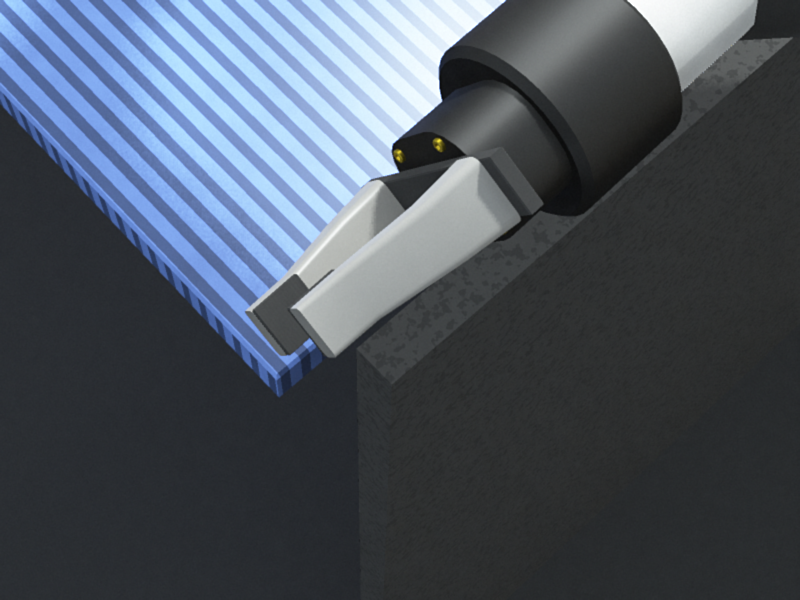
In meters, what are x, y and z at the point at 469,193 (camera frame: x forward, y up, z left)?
(0.498, 0.033, -0.021)

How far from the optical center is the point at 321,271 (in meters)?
0.554

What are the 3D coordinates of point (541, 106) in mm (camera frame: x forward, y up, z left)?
(523, 62, -46)

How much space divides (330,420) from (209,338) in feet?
0.451

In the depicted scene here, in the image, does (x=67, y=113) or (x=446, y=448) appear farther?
(x=67, y=113)

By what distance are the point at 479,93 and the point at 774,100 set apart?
25.9 cm

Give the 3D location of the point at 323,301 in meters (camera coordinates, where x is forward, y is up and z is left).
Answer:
(0.498, 0.000, 0.023)

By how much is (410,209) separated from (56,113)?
0.435 metres

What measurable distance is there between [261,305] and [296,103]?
1.212 feet

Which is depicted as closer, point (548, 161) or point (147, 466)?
point (548, 161)

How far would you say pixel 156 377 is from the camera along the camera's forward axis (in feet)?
4.849

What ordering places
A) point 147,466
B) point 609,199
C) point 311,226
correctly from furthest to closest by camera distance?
point 147,466 → point 311,226 → point 609,199

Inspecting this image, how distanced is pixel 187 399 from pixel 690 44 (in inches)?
38.47

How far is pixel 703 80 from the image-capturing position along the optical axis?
674 mm

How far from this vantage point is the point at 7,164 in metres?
1.561

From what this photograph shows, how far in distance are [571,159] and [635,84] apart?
1.29 inches

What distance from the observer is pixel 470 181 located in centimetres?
49.8

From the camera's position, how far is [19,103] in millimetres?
888

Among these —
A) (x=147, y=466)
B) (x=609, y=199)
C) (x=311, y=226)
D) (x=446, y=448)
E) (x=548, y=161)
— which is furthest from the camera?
(x=147, y=466)

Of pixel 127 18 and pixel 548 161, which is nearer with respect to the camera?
pixel 548 161

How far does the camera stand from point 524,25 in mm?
535

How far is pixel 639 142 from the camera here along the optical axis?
545mm

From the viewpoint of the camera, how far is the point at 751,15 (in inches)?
22.52
